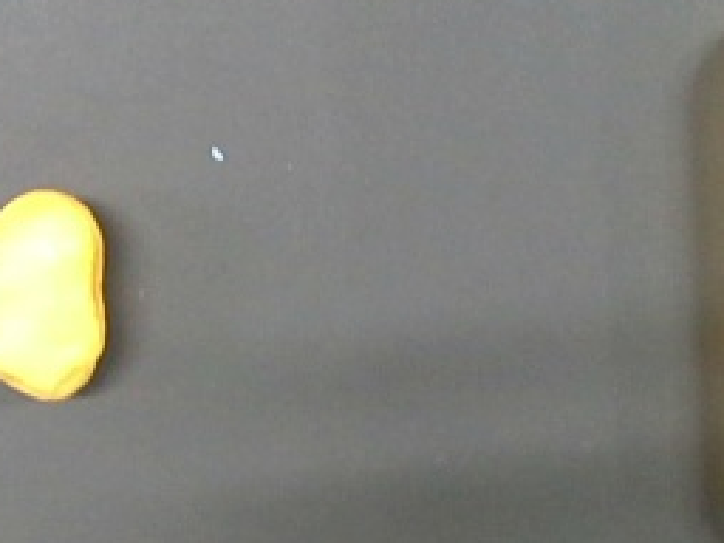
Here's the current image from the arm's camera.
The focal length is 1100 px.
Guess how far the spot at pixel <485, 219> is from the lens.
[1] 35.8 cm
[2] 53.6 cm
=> 2
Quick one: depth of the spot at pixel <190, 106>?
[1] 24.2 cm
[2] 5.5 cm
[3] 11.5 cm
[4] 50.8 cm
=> 4
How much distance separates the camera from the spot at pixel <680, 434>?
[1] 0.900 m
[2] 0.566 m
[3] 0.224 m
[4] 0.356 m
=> 2
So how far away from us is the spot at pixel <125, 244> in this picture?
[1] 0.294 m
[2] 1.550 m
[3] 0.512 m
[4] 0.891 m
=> 3
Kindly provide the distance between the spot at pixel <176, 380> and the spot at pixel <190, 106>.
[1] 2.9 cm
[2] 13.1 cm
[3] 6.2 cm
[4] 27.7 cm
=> 2
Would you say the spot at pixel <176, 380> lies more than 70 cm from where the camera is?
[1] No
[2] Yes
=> 1
